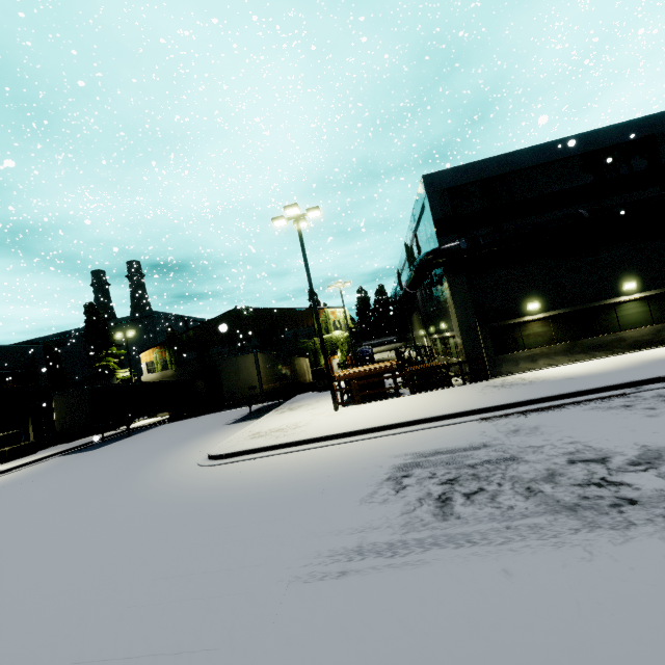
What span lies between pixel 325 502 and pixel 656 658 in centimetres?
500

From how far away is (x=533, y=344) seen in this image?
16734 millimetres

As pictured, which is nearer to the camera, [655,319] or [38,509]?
[38,509]

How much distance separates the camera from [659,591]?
3236 mm

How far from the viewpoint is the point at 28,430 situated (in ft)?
83.0

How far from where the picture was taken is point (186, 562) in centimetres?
558

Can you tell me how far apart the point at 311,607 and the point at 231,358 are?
1809 cm

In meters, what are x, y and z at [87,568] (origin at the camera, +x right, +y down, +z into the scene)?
(-4.48, 4.33, 6.09)

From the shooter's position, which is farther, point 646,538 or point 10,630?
point 10,630

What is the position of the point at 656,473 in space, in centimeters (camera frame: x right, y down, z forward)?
(519, 226, 534)

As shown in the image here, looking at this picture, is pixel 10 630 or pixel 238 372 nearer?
pixel 10 630

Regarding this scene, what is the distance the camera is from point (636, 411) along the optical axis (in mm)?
8273

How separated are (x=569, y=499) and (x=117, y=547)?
8345 mm

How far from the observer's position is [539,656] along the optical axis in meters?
2.87

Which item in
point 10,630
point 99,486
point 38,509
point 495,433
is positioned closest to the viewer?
point 10,630

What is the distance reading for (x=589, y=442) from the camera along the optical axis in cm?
707

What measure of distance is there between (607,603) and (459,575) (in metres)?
1.41

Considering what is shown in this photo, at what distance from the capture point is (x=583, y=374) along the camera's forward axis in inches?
496

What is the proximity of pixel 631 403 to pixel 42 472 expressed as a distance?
25409mm

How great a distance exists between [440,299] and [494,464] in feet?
49.1

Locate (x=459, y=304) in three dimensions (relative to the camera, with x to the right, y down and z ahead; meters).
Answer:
(6.49, -1.40, 16.95)

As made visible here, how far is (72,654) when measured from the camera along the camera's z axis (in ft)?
13.2

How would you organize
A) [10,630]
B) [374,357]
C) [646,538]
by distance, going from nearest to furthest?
[646,538] → [10,630] → [374,357]
